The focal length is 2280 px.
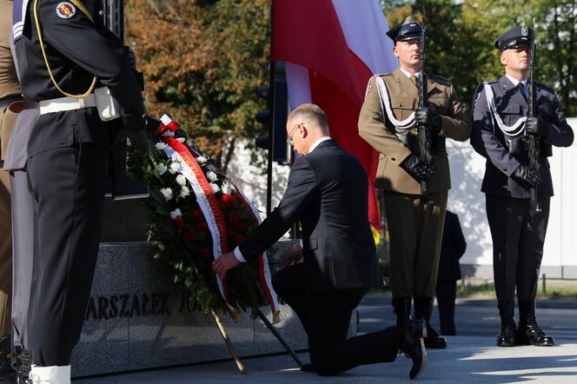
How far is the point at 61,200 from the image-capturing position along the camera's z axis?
9.41 m

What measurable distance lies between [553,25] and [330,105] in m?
40.3

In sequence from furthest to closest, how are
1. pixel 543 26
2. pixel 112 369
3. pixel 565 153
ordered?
pixel 543 26
pixel 565 153
pixel 112 369

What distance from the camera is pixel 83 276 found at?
31.2 ft

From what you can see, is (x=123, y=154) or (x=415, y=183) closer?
(x=123, y=154)

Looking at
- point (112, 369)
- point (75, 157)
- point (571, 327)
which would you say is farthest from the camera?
point (571, 327)

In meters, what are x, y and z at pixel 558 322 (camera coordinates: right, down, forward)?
(3.60, 1.75, 30.39)

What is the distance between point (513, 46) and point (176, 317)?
369cm

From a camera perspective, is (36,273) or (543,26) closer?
(36,273)

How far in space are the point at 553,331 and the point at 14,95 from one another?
16989mm

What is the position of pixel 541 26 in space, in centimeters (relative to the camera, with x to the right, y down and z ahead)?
(646, -422, 5802)

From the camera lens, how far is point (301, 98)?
18.7 meters

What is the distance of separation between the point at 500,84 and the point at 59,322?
7.56 meters

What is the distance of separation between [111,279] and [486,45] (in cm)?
5022

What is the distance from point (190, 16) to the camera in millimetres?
56618

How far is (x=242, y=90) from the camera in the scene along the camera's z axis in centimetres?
5419

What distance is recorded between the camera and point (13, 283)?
10680 millimetres

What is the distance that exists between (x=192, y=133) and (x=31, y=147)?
1889 inches

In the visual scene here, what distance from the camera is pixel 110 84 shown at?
9374 mm

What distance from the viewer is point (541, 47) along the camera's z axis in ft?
190

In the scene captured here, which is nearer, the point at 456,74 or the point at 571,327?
the point at 571,327

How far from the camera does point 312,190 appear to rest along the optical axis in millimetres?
12499

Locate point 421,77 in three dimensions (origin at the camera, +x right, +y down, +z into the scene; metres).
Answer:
(0.88, -0.75, 15.03)
